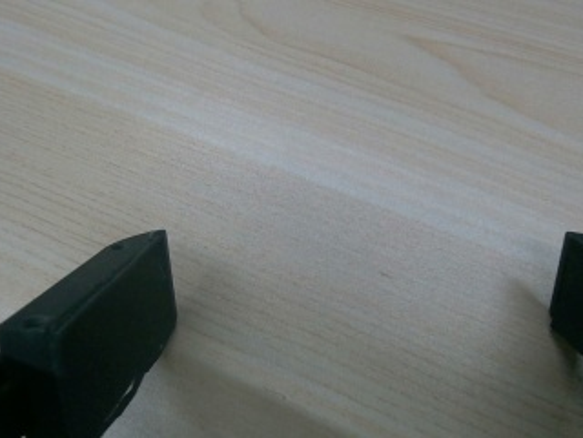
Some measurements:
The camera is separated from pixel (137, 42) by 14.7 cm.
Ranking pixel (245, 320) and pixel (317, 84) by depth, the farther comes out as pixel (317, 84).
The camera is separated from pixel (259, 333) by 9.8 cm.
